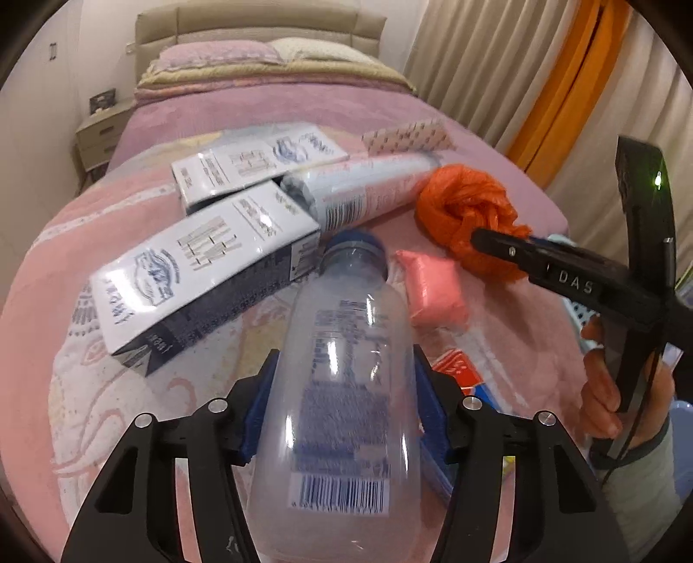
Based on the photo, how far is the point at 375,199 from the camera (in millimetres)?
185

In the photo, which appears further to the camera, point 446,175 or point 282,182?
point 446,175

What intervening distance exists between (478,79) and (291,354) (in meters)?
2.279

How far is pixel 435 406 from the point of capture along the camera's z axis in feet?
0.260

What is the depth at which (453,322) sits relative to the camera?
17.9cm

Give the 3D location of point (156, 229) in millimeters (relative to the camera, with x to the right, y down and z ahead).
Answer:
(-148, -46, 164)

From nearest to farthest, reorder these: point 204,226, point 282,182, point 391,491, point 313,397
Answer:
point 391,491, point 313,397, point 204,226, point 282,182

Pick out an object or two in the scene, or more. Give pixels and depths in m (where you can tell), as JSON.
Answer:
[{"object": "clear plastic bottle", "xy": [347, 303]}, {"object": "orange bag", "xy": [468, 208], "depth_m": 0.193}, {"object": "pink packet", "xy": [433, 289], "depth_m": 0.167}, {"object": "long pale tube", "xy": [360, 191], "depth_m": 0.172}]

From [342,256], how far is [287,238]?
0.103 feet

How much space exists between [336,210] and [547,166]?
1895mm

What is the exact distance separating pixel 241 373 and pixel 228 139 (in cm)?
26.2

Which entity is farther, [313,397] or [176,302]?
[176,302]

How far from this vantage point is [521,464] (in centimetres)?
5.7

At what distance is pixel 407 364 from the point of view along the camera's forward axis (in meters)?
0.098

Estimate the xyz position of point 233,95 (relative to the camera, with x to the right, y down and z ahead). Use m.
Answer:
(-0.490, -0.832, 0.847)

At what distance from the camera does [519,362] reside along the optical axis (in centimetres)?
17.7

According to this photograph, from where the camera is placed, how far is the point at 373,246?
0.474 feet

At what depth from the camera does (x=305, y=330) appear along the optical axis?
102 mm
